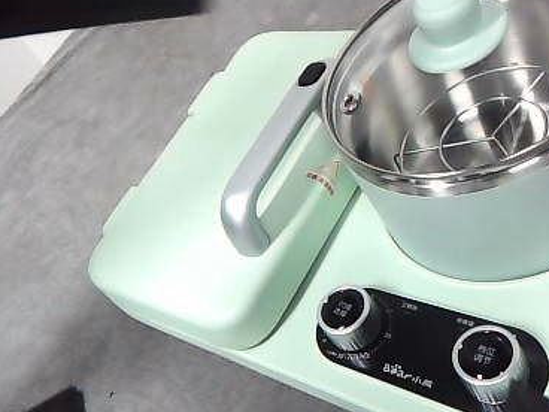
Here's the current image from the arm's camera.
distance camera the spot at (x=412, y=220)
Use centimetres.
approx. 35 cm
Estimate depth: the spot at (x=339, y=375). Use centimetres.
approx. 37 cm
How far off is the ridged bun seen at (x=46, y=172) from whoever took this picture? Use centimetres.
I can't see the ridged bun here.
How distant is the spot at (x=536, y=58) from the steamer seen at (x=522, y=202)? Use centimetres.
approx. 11 cm
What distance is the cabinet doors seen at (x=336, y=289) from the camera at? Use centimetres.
I don't see any cabinet doors in this image.
